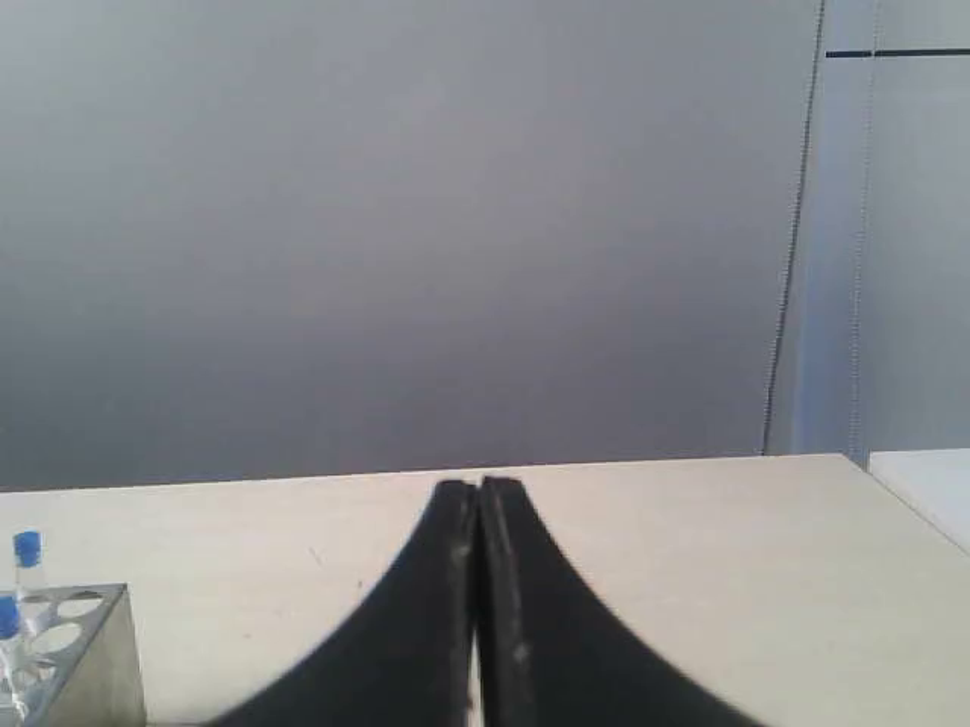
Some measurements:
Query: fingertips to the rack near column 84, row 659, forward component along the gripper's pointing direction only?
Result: Around 17.5 cm forward.
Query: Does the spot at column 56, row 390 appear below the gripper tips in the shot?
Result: No.
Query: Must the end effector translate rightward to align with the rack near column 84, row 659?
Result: no
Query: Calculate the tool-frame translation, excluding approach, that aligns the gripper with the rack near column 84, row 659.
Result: Move 18.2 cm left and 19.3 cm down.
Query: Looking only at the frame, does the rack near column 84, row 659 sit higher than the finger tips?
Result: No.
